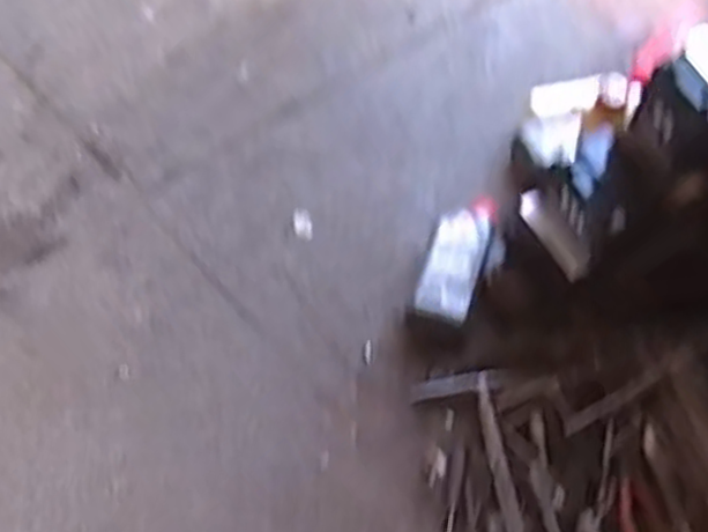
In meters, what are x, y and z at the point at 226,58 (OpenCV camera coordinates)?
(-0.235, -0.374, 1.612)

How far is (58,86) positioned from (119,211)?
1.040 feet

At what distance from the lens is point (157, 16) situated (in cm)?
166.5

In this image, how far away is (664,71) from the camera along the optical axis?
3.604 feet

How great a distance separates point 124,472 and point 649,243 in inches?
30.68

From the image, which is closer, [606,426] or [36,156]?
[606,426]

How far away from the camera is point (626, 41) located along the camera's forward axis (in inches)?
67.31

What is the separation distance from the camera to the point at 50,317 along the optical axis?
4.085ft

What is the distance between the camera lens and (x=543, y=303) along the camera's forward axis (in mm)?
1272

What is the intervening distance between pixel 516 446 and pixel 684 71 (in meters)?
0.514

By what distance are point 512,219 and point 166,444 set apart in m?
0.637

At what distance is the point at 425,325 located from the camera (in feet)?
4.187

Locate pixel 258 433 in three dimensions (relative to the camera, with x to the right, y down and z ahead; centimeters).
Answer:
(-13.1, 22.8, 115.9)

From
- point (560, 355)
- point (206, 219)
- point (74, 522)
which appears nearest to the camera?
point (74, 522)

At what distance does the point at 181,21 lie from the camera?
5.440ft

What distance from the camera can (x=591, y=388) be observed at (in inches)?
48.33

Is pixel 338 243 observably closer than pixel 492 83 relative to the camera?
Yes

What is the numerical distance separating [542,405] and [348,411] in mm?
272

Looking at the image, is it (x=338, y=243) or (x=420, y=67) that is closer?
(x=338, y=243)

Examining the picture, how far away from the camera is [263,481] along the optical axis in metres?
1.125

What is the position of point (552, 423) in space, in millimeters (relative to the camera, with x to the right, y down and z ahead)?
(271, 220, 1209)

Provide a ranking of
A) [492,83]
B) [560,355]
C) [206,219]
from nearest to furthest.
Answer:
[560,355] → [206,219] → [492,83]

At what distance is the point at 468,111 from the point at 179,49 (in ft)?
1.770
